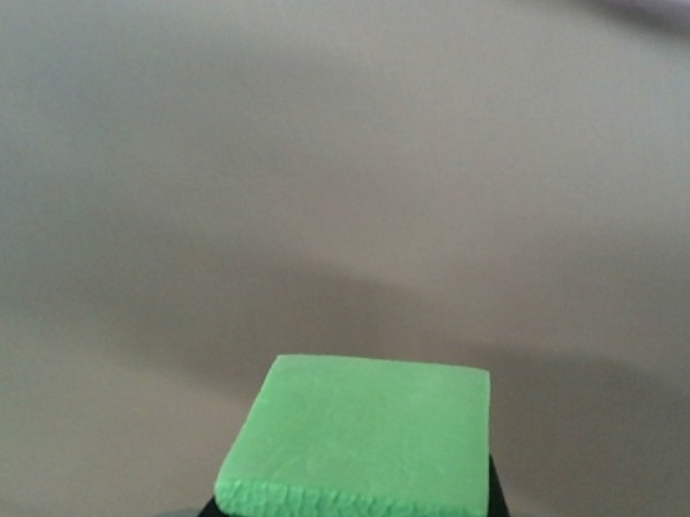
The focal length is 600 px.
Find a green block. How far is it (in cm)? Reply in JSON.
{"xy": [354, 477], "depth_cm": 12.3}
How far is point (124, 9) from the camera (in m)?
0.229
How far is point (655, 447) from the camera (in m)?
0.260
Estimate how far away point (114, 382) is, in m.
0.290
